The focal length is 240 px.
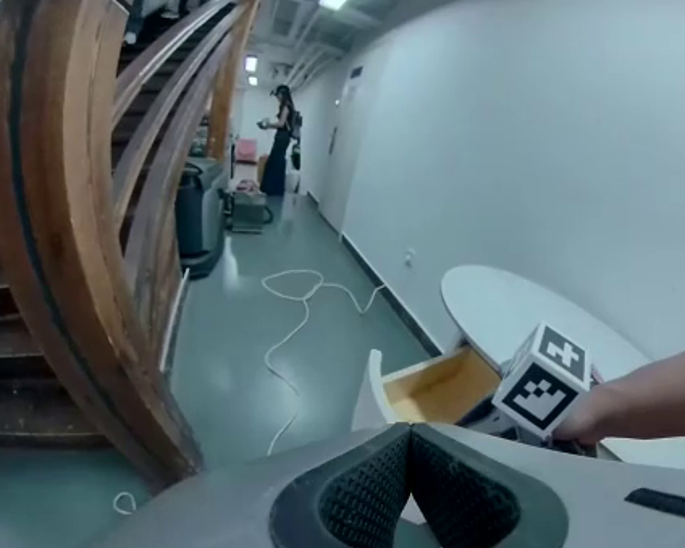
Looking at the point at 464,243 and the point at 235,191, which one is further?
the point at 235,191

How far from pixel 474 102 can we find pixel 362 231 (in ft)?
4.45

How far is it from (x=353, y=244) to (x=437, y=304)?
49.11 inches

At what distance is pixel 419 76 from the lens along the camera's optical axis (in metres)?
1.45

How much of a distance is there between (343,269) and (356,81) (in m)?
2.17

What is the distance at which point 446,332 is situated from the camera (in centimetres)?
120.4

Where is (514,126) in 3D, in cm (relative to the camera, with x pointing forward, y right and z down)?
(82.5, 70.0, -67.6)

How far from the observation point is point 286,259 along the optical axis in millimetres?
2098

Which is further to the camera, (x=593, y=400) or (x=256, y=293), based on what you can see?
(x=256, y=293)

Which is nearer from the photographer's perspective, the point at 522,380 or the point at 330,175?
the point at 522,380

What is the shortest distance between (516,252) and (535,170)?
0.35 metres

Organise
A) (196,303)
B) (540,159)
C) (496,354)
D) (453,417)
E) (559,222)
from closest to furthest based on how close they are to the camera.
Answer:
(496,354) < (453,417) < (559,222) < (540,159) < (196,303)

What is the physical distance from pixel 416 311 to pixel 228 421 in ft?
3.79

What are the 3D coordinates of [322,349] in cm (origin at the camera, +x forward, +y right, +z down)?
(127.3, -11.6, 39.8)

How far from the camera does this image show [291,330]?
1.37 meters

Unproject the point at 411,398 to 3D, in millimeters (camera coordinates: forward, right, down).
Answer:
(483, 144, 277)

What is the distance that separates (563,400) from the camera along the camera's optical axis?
0.14m

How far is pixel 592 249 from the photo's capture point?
0.55 metres

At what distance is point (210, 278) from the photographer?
1678 millimetres

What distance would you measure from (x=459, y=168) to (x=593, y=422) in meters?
1.28

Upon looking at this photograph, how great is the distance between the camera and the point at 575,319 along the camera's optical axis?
45.7 centimetres

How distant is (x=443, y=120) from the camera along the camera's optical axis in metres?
1.24

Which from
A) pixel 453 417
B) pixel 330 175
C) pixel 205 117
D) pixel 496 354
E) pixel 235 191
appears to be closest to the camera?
pixel 496 354
